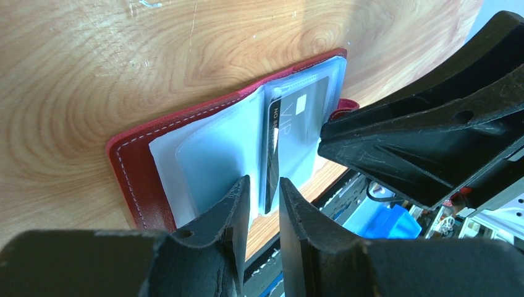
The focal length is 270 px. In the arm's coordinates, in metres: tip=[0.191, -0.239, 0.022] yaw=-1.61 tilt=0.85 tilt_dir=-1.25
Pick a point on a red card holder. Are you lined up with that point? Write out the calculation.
Red card holder: pixel (128, 151)
Where the gripper would land if lowered straight down: (251, 173)
Offset right in the image ≈ -0.059 m
Offset up in the image ≈ 0.044 m
Image right, in the arm's axes = (cos(yaw), sin(yaw)) = (cos(-1.61), sin(-1.61)) = (-0.039, -0.999)
Image up, in the arm's axes = (-sin(yaw), cos(yaw)) = (0.999, -0.039)
Move = offset right × image right + offset up × image up = -0.059 × (-0.039, -0.999) + 0.044 × (0.999, -0.039) = (0.046, 0.057) m
New position = tip + move = (0.191, -0.239) + (0.046, 0.057) = (0.237, -0.182) m
Length of the move = √(0.046² + 0.057²) = 0.073 m
Lined up (within 0.02 m)? 0.073 ≥ 0.02, so no
